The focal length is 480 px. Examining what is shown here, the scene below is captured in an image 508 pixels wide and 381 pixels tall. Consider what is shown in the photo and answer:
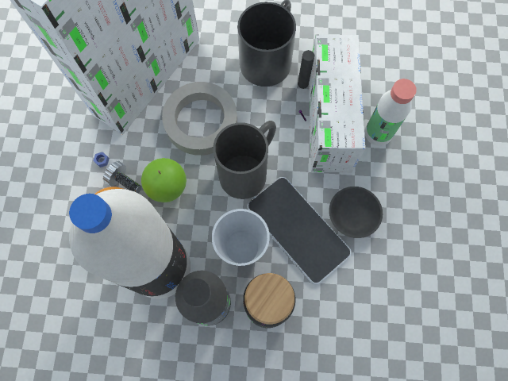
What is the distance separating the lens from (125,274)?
0.45 meters

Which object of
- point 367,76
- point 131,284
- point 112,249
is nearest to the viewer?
point 112,249

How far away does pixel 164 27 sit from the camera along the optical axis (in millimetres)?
678

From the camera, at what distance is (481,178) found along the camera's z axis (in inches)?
28.52

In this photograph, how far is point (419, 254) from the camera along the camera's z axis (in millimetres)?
690

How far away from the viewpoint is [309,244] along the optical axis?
2.249 ft

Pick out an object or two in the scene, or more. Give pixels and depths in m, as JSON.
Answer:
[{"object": "cup", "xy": [240, 236], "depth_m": 0.693}, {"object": "mug", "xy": [243, 155], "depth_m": 0.731}]

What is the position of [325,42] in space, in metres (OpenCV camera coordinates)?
(0.103, -0.213, 0.686)

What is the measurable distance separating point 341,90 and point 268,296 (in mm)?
298

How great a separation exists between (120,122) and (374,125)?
377mm

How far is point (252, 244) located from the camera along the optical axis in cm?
69.0

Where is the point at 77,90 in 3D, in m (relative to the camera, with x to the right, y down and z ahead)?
(-0.248, -0.140, 0.672)

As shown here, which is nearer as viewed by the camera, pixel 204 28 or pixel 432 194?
pixel 432 194

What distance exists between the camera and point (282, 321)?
587mm

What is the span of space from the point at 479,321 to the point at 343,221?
0.23 metres

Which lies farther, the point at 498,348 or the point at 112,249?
the point at 498,348

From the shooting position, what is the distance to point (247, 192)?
685 mm

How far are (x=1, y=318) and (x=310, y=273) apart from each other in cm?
43.5
